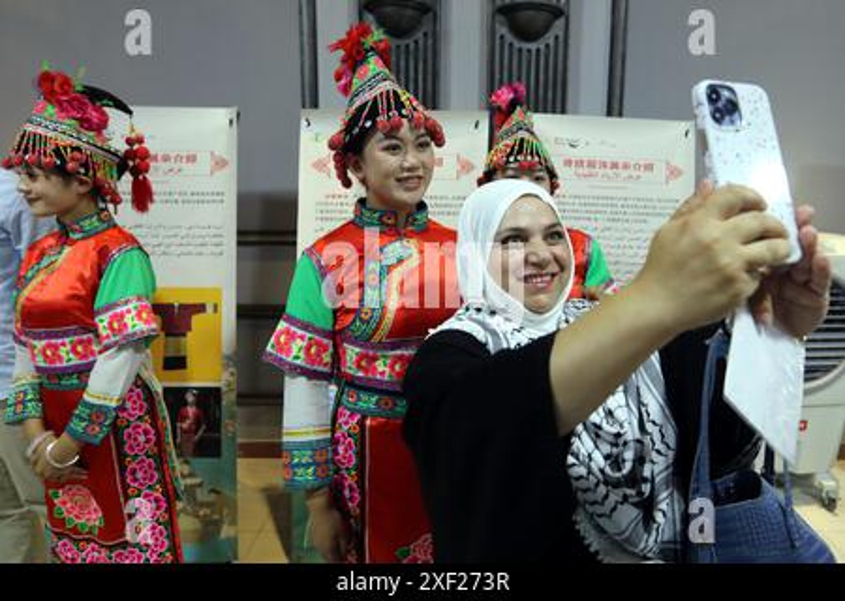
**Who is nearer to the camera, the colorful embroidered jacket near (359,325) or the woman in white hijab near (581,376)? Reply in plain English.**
The woman in white hijab is nearer.

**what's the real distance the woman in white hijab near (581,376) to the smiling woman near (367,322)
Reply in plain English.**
About 86 centimeters, straight-line.

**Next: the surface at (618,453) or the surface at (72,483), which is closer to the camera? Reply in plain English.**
The surface at (618,453) is nearer.

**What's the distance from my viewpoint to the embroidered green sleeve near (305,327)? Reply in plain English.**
The camera is 193 centimeters from the embroidered green sleeve near (305,327).

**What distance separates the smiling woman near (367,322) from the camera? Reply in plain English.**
189 centimeters, roughly.

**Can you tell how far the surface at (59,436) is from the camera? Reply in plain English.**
Approximately 212 centimeters.

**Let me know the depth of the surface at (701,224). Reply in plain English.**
Around 101 centimeters.

